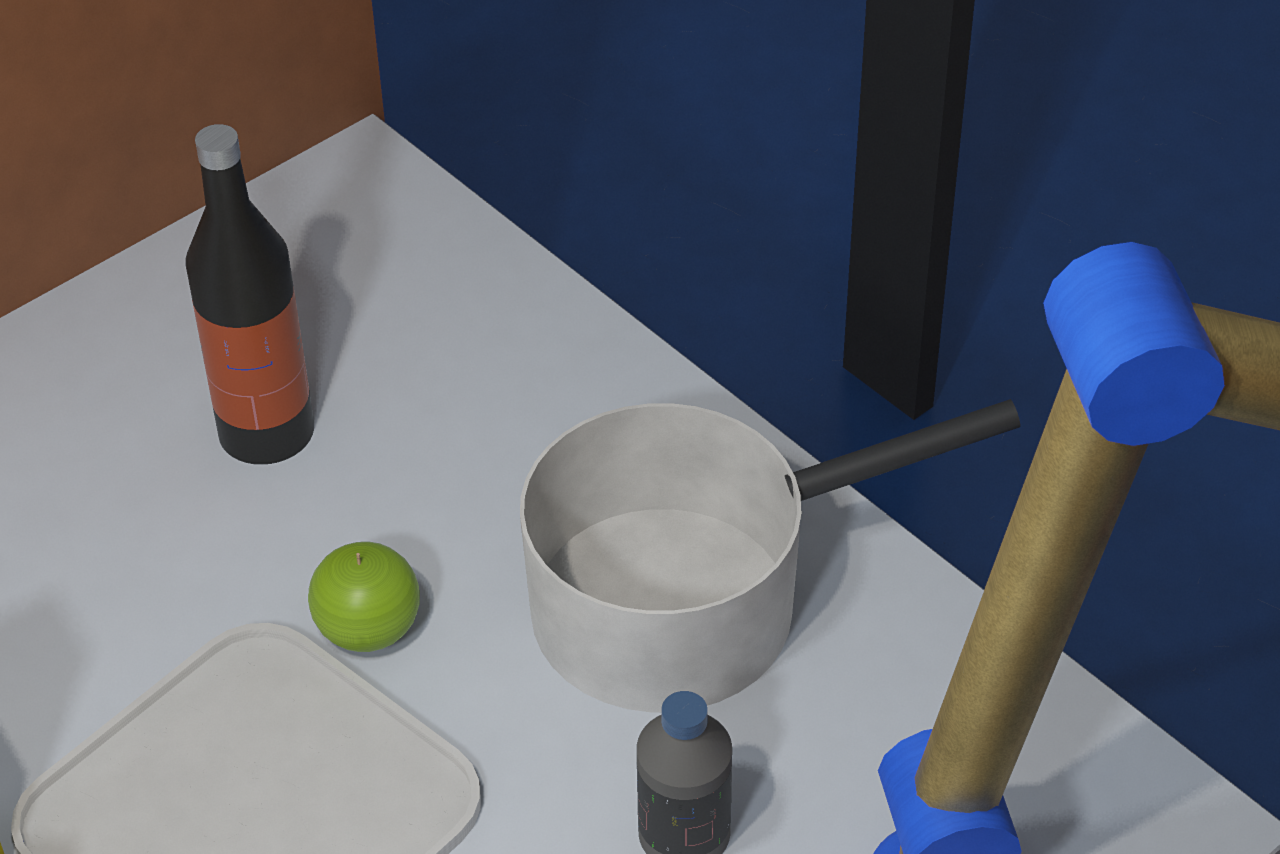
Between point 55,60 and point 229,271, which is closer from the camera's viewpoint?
point 229,271

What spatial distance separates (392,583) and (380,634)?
0.038m

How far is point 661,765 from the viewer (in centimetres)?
168.9

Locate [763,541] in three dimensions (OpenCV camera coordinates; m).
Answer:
(0.093, 0.086, 1.945)

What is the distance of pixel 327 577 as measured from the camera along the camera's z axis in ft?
6.075

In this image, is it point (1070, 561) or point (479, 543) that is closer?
point (1070, 561)

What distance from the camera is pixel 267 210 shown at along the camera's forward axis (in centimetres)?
222.4

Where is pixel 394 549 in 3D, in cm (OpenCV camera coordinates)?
(-18.6, 9.3, 195.9)

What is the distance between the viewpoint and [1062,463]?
4.599ft

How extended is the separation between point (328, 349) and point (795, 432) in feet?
4.008

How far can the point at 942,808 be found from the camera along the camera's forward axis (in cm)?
161.4

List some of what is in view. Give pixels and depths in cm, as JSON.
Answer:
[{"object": "tray", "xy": [254, 765], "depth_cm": 181.9}, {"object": "pot", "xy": [682, 545], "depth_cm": 195.3}]

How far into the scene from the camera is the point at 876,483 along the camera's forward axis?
318.0 cm

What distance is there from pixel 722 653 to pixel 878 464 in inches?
6.98

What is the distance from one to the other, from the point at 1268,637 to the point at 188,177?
1.454 metres

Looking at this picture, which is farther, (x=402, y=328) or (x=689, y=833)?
(x=402, y=328)

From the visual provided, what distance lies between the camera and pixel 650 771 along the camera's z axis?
1.694 metres

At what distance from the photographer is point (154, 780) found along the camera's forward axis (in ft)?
5.943
